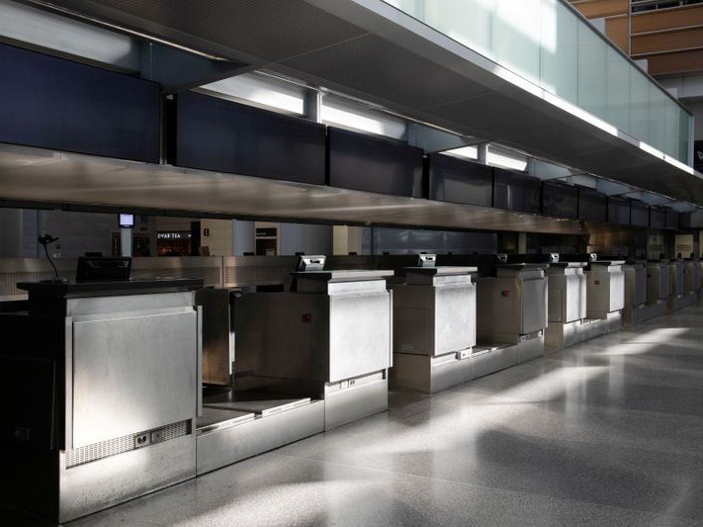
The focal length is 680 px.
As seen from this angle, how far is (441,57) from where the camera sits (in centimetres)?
529

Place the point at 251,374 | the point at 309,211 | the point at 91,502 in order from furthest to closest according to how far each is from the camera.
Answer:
1. the point at 309,211
2. the point at 251,374
3. the point at 91,502

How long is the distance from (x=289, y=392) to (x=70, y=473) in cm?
256

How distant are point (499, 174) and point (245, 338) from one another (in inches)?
233

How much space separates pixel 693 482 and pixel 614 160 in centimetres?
810

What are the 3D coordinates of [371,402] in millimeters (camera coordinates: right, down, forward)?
(199, 1400, 6782)

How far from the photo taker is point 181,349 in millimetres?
4745

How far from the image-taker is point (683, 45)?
82.6ft

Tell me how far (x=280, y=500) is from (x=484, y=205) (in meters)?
7.04

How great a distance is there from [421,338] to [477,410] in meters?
1.21

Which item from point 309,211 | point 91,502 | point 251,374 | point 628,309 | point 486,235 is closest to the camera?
point 91,502

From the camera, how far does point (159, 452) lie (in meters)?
4.56

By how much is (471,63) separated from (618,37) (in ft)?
76.5

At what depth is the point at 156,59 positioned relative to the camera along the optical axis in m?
5.25

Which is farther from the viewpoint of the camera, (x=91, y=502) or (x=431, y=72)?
(x=431, y=72)

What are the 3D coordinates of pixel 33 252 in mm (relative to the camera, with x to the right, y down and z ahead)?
(-7122, -244, 15273)

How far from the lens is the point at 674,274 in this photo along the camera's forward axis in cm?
1988

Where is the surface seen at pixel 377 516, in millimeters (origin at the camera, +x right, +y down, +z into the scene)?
(153, 1505, 4013)

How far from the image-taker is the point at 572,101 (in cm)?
993

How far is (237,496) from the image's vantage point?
4392mm

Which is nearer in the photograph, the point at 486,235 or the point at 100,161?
the point at 100,161

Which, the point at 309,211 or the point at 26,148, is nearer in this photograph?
the point at 26,148

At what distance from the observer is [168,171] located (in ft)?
18.3
